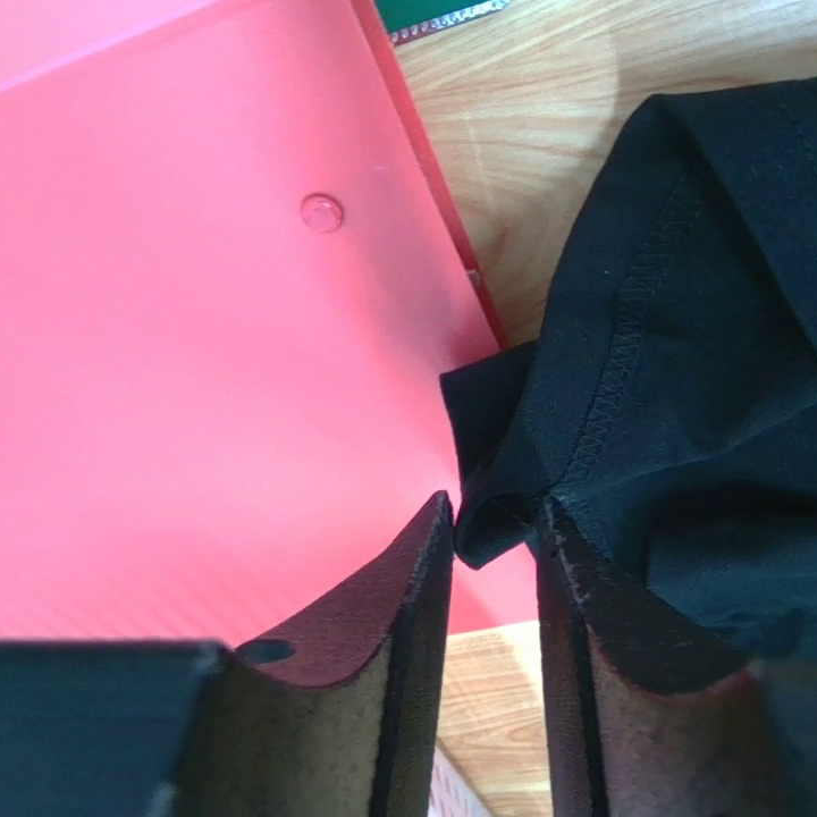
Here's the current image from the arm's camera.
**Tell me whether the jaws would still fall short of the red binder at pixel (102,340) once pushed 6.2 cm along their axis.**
no

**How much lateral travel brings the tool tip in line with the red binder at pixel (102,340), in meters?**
left 0.086 m

